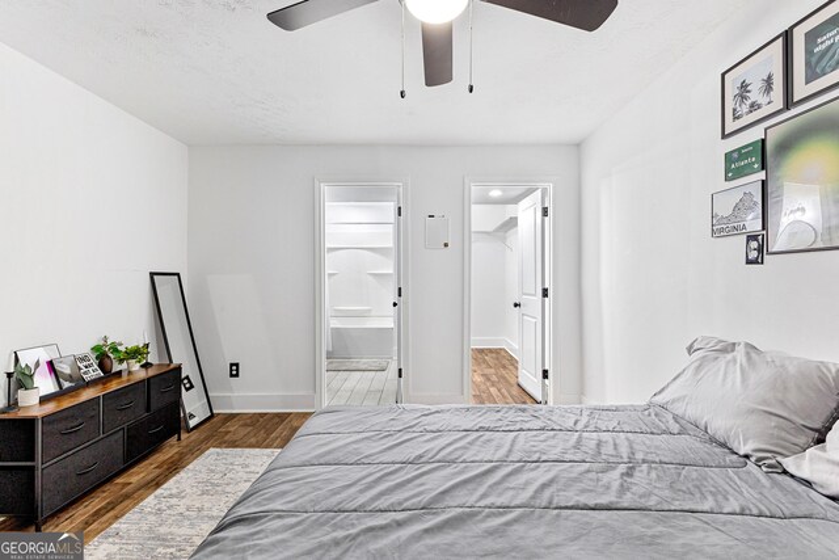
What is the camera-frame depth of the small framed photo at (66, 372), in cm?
260.9
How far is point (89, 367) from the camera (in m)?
2.760
